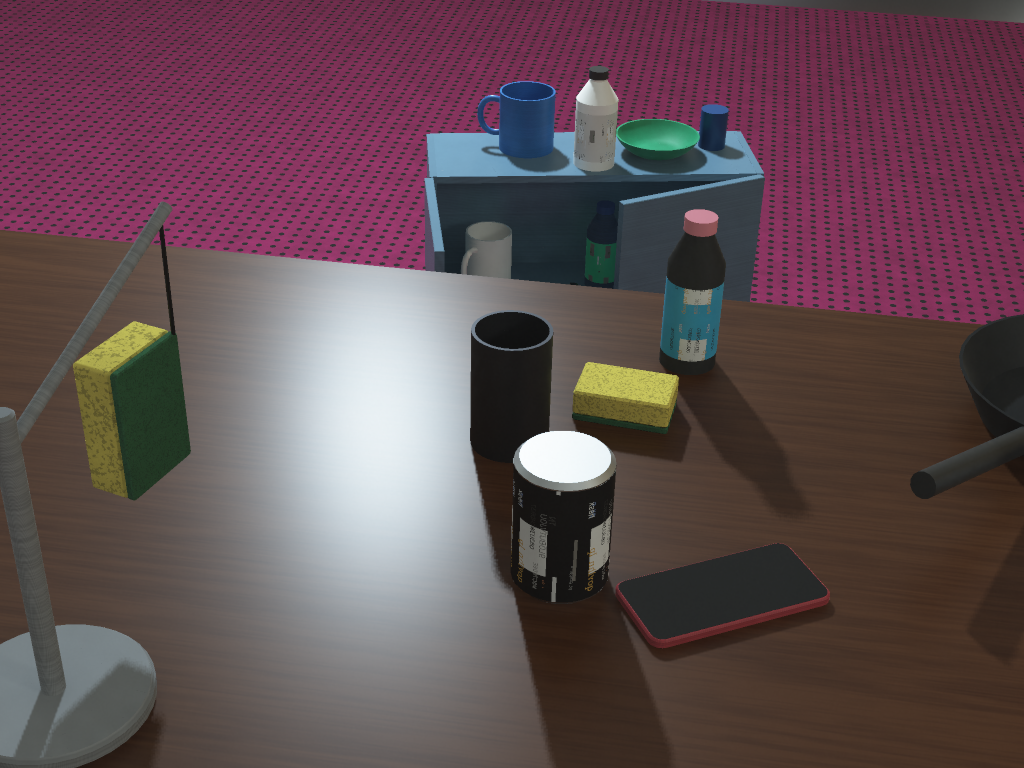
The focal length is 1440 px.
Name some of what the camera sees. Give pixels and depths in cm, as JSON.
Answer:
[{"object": "mug", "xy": [509, 382], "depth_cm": 117.9}]

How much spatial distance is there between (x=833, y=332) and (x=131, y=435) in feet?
2.408

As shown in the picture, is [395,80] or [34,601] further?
[395,80]

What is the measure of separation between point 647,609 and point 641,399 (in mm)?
254

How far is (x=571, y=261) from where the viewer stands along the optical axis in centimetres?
252.5

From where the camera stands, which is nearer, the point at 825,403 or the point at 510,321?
the point at 510,321

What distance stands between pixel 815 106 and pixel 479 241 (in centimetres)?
252.1

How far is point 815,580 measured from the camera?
3.557 ft

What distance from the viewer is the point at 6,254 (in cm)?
152.8

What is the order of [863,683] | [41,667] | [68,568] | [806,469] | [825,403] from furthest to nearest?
[825,403] → [806,469] → [68,568] → [863,683] → [41,667]

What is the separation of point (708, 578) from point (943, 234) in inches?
115.79

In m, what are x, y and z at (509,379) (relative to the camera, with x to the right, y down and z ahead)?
(-0.002, -0.004, 1.177)

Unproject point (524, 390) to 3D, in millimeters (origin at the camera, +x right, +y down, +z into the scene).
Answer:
(10, 5, 1185)

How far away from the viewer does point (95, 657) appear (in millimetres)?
987

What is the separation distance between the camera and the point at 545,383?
1.197m

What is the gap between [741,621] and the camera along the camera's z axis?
104.4 cm

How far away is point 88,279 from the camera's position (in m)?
1.485

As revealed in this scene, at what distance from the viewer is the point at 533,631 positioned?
104.1cm
